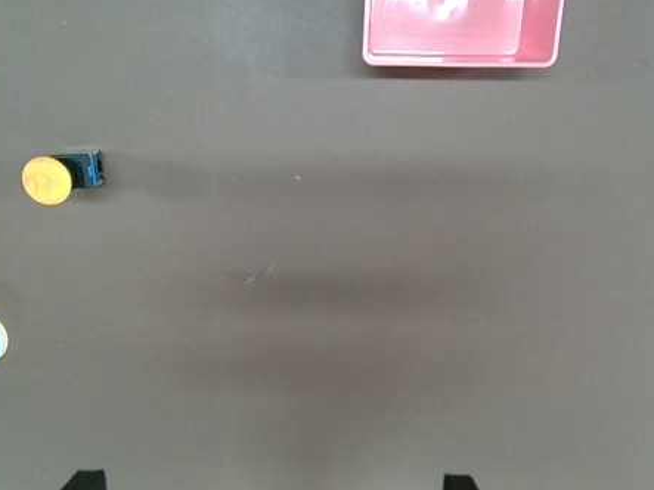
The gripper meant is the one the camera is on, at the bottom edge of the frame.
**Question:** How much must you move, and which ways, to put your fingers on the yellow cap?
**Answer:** 20.4 cm to the left, then 10.7 cm up, then 30.8 cm forward.

